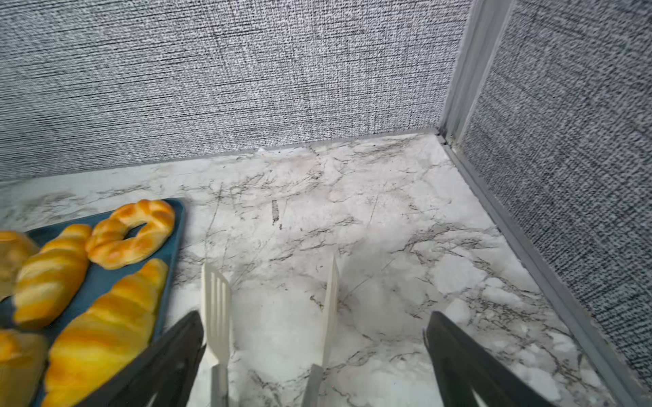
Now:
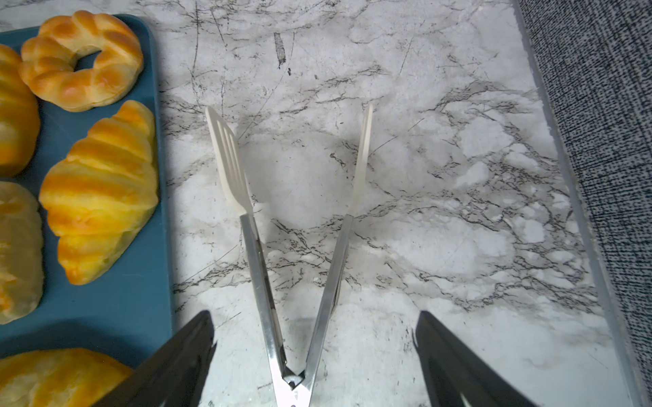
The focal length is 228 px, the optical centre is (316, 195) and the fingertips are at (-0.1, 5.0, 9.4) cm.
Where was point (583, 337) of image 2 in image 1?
out of view
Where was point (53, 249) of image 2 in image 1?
[38, 405]
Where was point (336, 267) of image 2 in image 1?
out of view
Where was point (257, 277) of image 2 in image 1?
out of view
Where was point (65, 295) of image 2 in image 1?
out of view
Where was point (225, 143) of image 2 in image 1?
[214, 294]
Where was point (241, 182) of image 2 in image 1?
[224, 329]
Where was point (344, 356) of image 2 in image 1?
out of view
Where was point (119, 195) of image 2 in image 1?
[114, 346]
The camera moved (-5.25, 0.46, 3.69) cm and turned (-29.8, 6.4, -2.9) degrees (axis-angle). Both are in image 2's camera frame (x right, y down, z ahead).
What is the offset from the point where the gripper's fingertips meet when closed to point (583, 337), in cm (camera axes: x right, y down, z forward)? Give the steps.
In image 1: out of view, so can't triangulate
Estimated depth ≈ 19.9 cm
Right of the camera ≈ 23.3 cm
Down from the camera ≈ 11.6 cm
From the fingertips = (right, down, depth) − fingertips = (23.3, 11.6, 19.9) − (-0.1, 5.0, 9.4) = (23.4, 6.6, 10.5) cm
Between the fingers? no
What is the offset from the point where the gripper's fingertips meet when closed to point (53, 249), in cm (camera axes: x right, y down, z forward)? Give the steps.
In image 1: (38, 405)
Lens distortion: small
Without the rotation = (38, 405) rotated by (29.8, -6.4, 2.9) degrees = (48, 249)
Parallax in x = 48 − 53 = -5 px, too small to triangulate
Estimated depth ≈ 20.0 cm
Right of the camera ≈ -23.1 cm
Down from the camera ≈ 4.4 cm
From the fingertips = (right, down, depth) − fingertips = (-23.1, 4.4, 20.0) − (-0.1, 5.0, 9.4) = (-23.0, -0.6, 10.6) cm
Between the fingers? no
